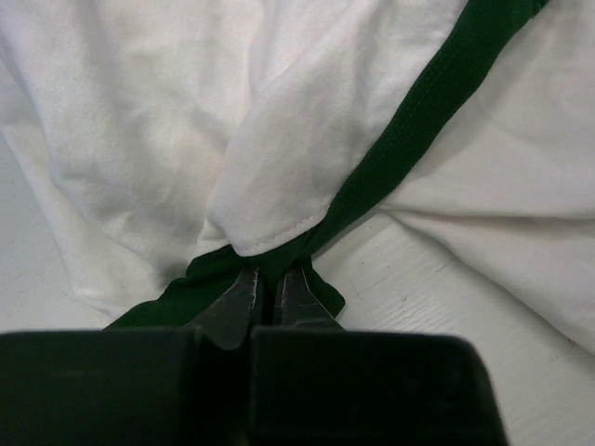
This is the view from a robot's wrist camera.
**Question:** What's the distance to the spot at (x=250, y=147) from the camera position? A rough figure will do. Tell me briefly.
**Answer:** It's 0.11 meters away.

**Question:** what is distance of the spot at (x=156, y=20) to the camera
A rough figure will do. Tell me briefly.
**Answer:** Depth: 0.12 meters.

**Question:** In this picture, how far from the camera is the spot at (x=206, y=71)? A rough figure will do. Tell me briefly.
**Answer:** 0.13 meters or so.

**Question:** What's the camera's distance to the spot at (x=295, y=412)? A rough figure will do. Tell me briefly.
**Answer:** The spot at (x=295, y=412) sits about 0.03 meters away.

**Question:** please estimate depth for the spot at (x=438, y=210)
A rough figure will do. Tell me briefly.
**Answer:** The camera is 0.14 meters from the spot at (x=438, y=210).

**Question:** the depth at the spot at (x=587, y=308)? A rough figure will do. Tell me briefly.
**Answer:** The camera is 0.14 meters from the spot at (x=587, y=308).

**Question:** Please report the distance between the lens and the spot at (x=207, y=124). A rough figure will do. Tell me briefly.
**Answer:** The spot at (x=207, y=124) sits about 0.13 meters away.

